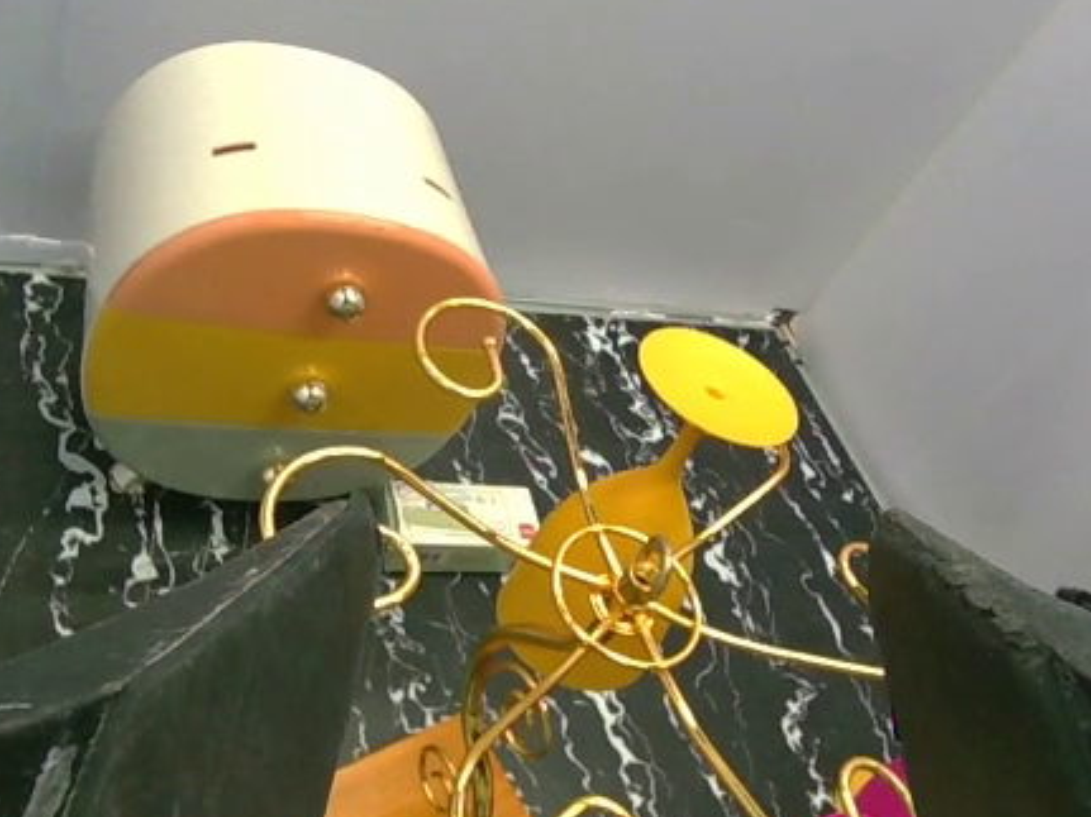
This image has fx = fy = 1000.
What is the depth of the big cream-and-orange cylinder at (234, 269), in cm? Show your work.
Real size ≈ 21.1 cm
Opposite edges: (93, 262), (495, 284)
Apparent size = sqrt((495 - 93)^2 + (284 - 262)^2) = 403 px
Distance = focal length * real size / apparent size = 1000 * 21.1 / 403 = 52.4 cm
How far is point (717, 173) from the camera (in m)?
0.941
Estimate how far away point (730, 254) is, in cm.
103.8
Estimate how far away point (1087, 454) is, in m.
0.861
